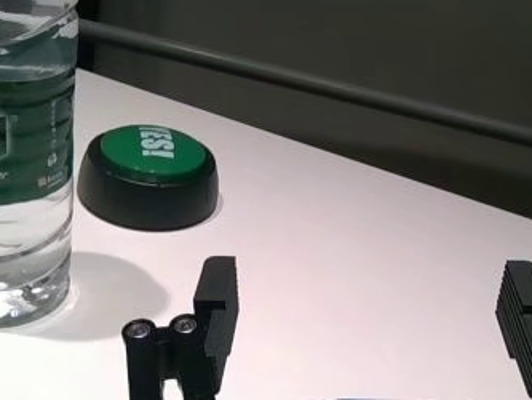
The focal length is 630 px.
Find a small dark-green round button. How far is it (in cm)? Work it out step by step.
Location: (149, 176)
Endpoints: (148, 125), (148, 229)
Apparent span = 229 - 125 = 104 px
Actual span ≈ 6.7 cm
Distance = focal length * actual span / apparent span = 630 * 6.7 / 104 = 40.6 cm
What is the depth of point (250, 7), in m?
1.000
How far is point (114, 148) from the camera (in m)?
0.379
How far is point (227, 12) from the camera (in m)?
1.010
